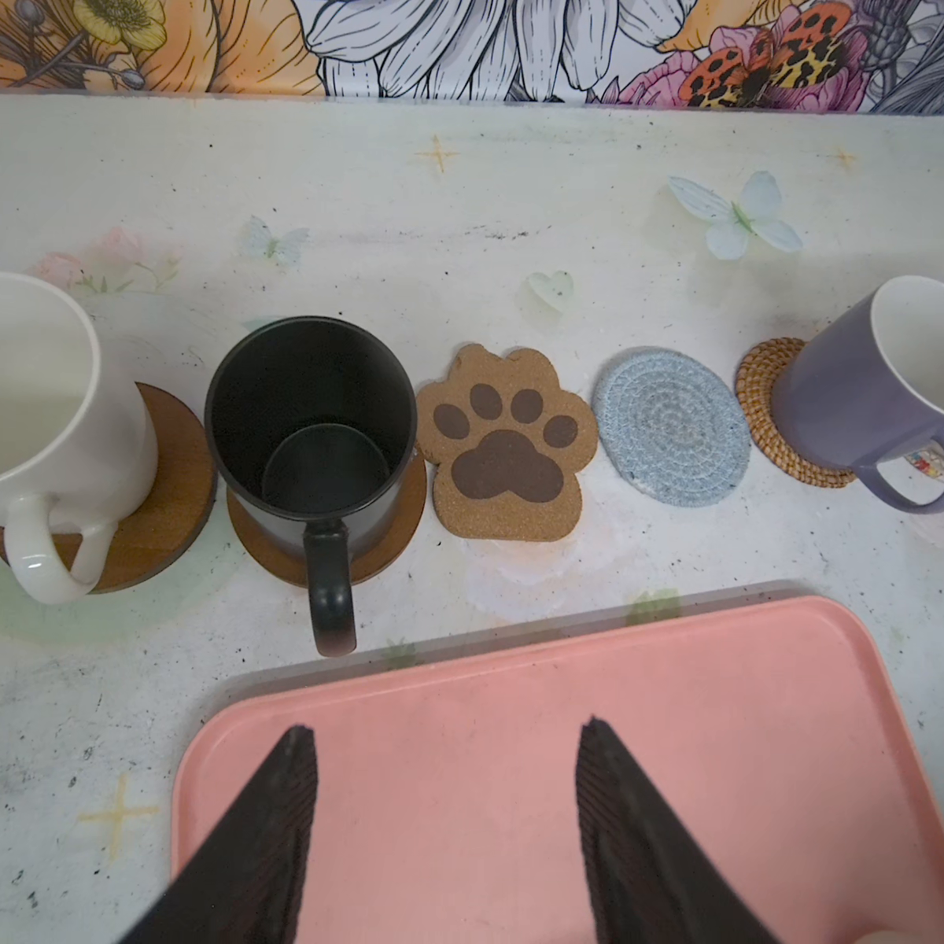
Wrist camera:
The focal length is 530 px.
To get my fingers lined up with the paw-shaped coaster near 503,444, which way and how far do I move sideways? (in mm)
31 to the right
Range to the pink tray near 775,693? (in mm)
300
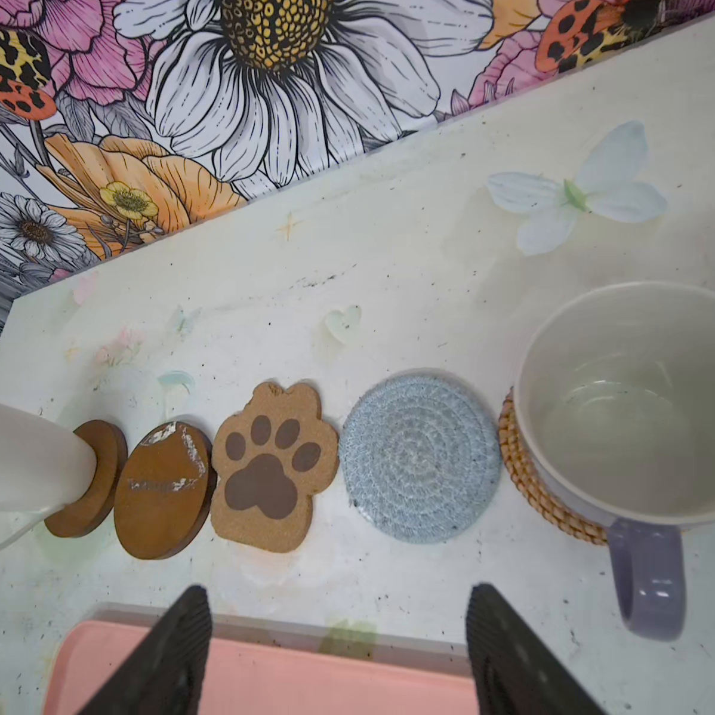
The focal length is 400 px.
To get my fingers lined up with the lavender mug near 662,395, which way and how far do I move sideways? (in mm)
166 to the right
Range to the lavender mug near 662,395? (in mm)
208
